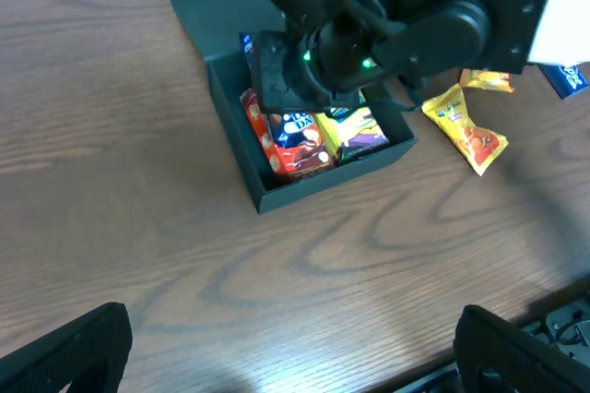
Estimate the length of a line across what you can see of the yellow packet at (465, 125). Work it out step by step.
Physical span ~ 11.7 cm
Edge pixels: (439, 96), (494, 159)
Span in the image = sqrt((494 - 439)**2 + (159 - 96)**2) = 84 px
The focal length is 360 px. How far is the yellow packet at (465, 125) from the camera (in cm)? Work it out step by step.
Depth = focal length * physical span / span in the image = 360 * 11.7 / 84 = 50.1 cm
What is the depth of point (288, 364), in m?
0.404
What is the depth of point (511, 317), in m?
0.450
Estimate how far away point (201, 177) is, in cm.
45.6
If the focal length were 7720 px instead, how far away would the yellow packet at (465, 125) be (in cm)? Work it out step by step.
Depth = focal length * physical span / span in the image = 7720 * 11.7 / 84 = 1075.3 cm
